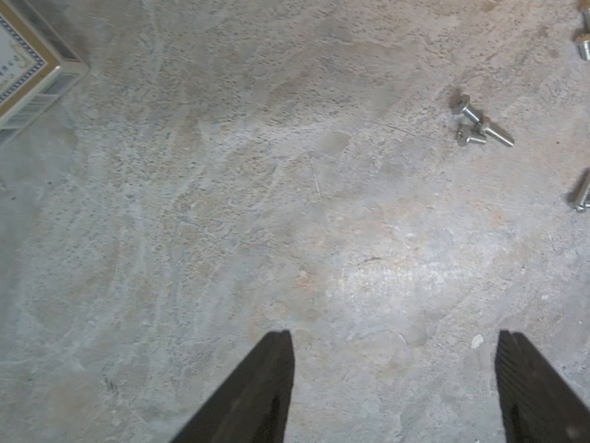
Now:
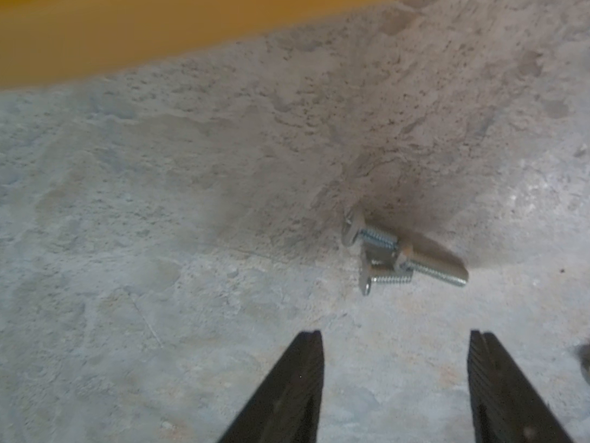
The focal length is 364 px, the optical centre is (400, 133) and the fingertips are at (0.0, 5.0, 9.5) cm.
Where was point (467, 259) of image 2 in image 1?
[512, 134]
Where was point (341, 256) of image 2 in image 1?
[446, 131]
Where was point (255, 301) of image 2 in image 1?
[391, 162]
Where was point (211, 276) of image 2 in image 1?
[367, 144]
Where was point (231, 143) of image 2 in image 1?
[399, 60]
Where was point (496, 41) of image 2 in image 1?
[529, 20]
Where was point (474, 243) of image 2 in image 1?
[515, 124]
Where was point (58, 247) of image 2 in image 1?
[274, 121]
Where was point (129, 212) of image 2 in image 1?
[329, 99]
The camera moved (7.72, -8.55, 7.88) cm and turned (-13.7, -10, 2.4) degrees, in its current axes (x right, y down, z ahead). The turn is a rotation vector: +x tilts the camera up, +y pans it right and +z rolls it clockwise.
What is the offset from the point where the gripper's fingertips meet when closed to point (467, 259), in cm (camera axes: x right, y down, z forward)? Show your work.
Match in image 1: (512, 134)
Lens distortion: small
With the camera's turn undone = (512, 134) rotated by (13.7, 10, -2.4) degrees = (589, 35)
Shift in y = 35 − 259 = -224 px
Pixels from centre = 35 − 133 = -98 px
Depth = (focal length × move down − pixels from centre × move ahead) ÷ shift = (364 × (-8.55) − (-98) × 7.88) ÷ (-224) = (-3112.2 − (-772.24)) ÷ (-224) = -2339.96 ÷ (-224) = 10.4 cm
Right of the camera ≈ 1.9 cm
Down from the camera ≈ 3.3 cm
Offset = (right, down, depth) − fingertips = (1.9, 3.3, 10.4) − (0.0, 5.0, 9.5) = (1.9, -1.7, 0.9) cm
Would closing now pinch that exact spot? no
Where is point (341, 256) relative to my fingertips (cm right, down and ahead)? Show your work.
Match in image 1: (446, 131)
Lens distortion: small
With the camera's turn undone = (446, 131) rotated by (13.7, 10, -2.4) degrees = (514, 37)
Shift in y = 37 − 256 = -219 px
Pixels from centre = 37 − 133 = -96 px
Depth = (focal length × move down − pixels from centre × move ahead) ÷ shift = (364 × (-8.55) − (-96) × 7.88) ÷ (-219) = (-3112.2 − (-756.48)) ÷ (-219) = -2355.72 ÷ (-219) = 10.8 cm
Right of the camera ≈ -1.7 cm
Down from the camera ≈ 3.4 cm
Offset = (right, down, depth) − fingertips = (-1.7, 3.4, 10.8) − (0.0, 5.0, 9.5) = (-1.7, -1.6, 1.3) cm
Would closing now pinch that exact spot? no
